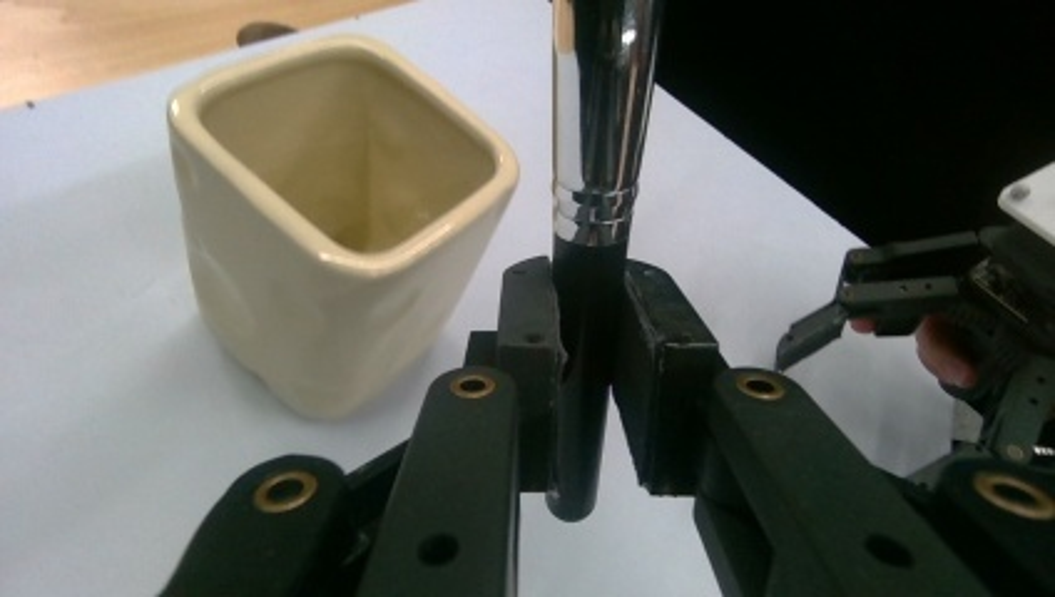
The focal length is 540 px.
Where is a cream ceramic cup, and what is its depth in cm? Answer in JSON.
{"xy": [337, 210], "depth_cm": 23.0}
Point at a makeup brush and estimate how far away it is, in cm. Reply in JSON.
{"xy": [598, 187], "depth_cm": 8.5}
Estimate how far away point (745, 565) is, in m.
0.066
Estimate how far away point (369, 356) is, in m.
0.174
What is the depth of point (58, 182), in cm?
22.8
